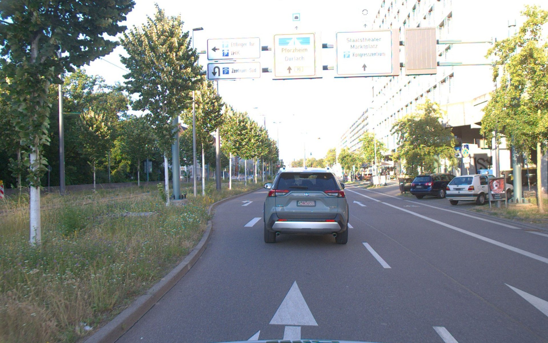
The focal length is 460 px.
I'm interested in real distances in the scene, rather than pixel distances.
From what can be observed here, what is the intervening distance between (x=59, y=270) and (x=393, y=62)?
16.8 meters

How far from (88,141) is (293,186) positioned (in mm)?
30802

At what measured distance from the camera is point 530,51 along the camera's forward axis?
51.9 feet

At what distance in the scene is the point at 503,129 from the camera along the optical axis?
1661cm

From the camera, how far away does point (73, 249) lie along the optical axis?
21.7 ft

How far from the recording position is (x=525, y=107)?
16758 millimetres

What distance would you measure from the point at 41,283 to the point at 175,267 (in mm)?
2133

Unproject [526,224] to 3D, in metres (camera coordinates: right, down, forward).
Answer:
(7.81, 1.66, 14.52)

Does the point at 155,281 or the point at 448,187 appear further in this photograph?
the point at 448,187

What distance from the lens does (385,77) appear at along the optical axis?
19968 mm

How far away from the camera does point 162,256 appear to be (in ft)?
25.7

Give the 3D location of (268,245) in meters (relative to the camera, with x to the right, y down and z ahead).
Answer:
(-0.20, 1.53, 9.58)

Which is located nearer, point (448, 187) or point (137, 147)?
point (448, 187)

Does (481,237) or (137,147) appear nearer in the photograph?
(481,237)

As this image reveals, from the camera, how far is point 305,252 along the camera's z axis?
30.6 ft

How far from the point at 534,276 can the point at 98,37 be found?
805 cm

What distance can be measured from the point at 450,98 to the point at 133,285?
44859 millimetres

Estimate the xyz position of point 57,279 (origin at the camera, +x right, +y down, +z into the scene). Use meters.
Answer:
(-2.55, 1.22, 5.33)

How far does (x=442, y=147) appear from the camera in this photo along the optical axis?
32.3 m

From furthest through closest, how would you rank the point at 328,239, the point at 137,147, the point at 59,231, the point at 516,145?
the point at 137,147, the point at 516,145, the point at 59,231, the point at 328,239

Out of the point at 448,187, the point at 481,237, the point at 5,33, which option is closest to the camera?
the point at 5,33

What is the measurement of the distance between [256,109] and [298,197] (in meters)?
44.3

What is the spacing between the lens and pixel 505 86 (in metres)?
17.1
